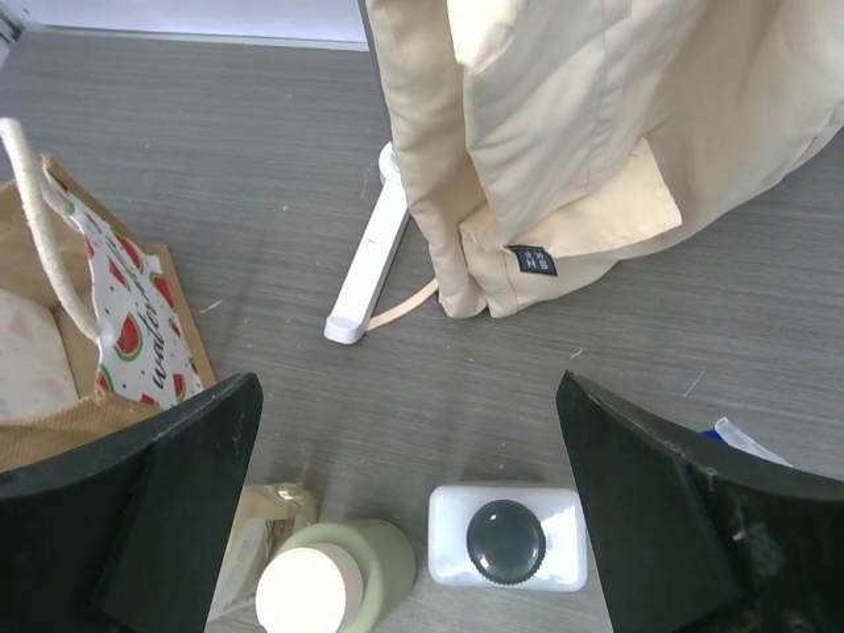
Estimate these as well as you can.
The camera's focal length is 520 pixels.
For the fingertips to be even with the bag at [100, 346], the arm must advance 11.8 cm.
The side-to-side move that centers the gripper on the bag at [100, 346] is 19.9 cm to the left.
